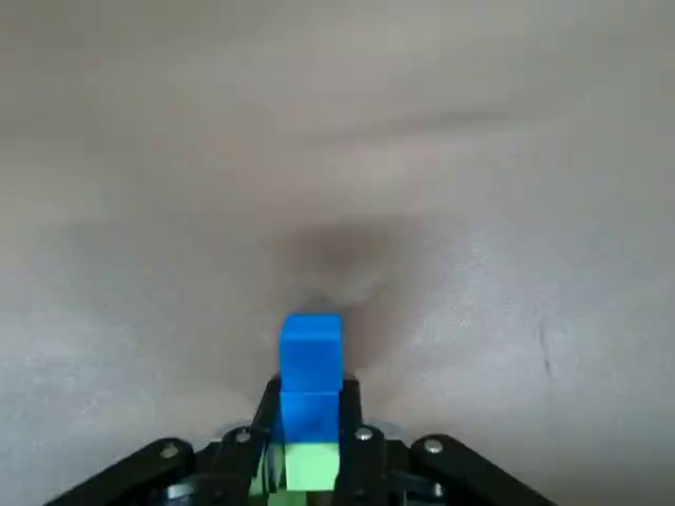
Along the viewing direction, how far away is the small blue magnetic cube seen at (x=311, y=342) (cm)? Answer: 13.4
Find the distance between point (x=383, y=73) and the camera. Use cm. Answer: 13.0
Could you estimate how far point (x=327, y=311) is from the camera (cm)? Answer: 14.8
Find the depth of point (x=650, y=202). Use cm. Answer: 14.0
Tell me the distance between the small blue magnetic cube seen at (x=311, y=342) and point (x=462, y=123). Use cm. Answer: 8.7
Estimate the true distance between point (x=327, y=311) and point (x=485, y=384). Use cm. Answer: 6.7
What's the depth of point (x=385, y=454) in this frame (cm)? Answer: 9.9
